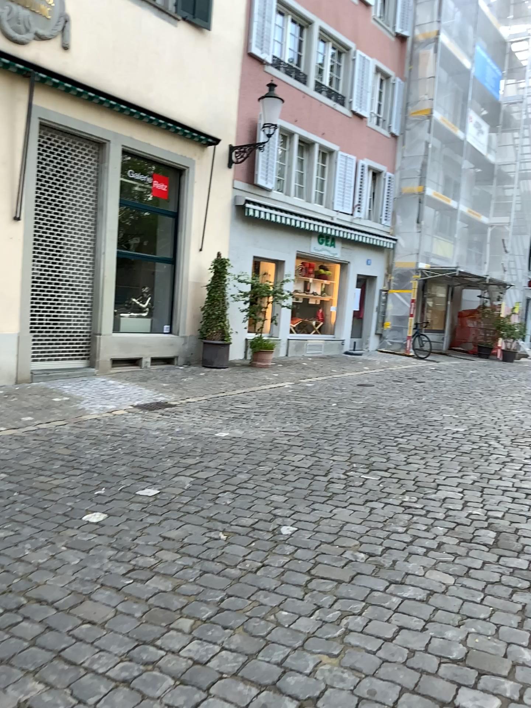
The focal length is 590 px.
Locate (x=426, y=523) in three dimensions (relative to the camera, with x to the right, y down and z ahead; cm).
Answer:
(98, 105, 363)

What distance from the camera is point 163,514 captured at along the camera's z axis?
12.4 feet

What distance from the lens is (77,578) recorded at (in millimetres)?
2918

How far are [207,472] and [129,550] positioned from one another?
1.51 meters

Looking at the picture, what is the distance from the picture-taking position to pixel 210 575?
2928 millimetres

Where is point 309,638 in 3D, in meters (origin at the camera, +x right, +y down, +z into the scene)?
(0.17, 1.15, 2.36)

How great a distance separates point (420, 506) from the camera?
3.93 meters

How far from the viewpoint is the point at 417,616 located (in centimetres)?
253

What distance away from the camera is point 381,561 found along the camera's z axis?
307 centimetres

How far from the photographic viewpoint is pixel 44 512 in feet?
12.6

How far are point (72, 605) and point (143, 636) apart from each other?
46 cm

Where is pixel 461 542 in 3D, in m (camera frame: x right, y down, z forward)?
(1.10, 1.07, 3.33)

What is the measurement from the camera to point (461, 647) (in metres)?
2.32

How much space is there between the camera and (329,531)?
11.5ft
